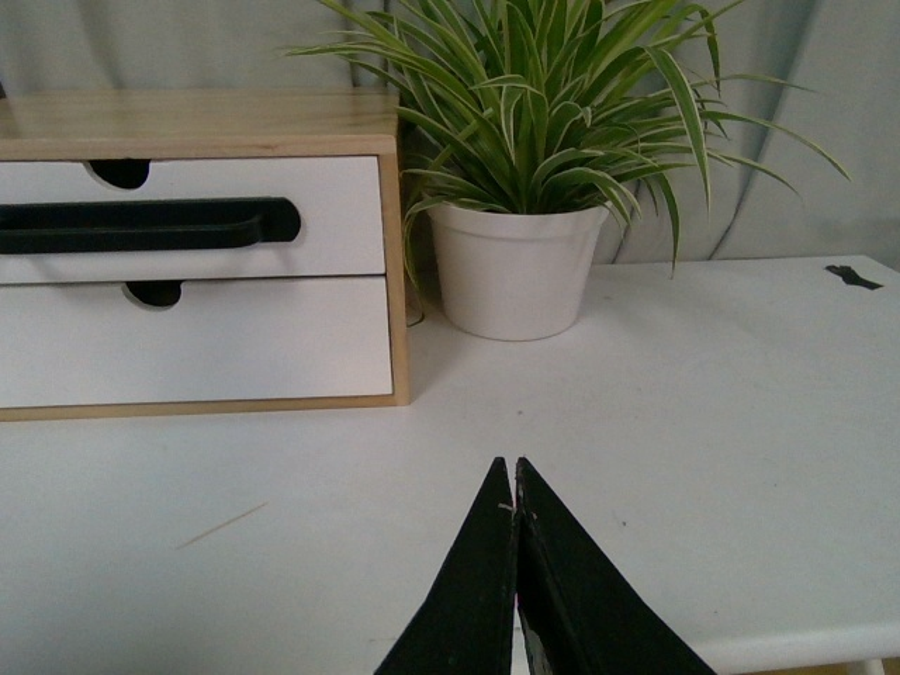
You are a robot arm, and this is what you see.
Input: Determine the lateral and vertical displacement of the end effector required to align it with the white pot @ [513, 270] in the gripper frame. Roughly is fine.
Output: right: 5 cm / down: 12 cm
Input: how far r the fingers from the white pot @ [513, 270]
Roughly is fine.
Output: roughly 39 cm
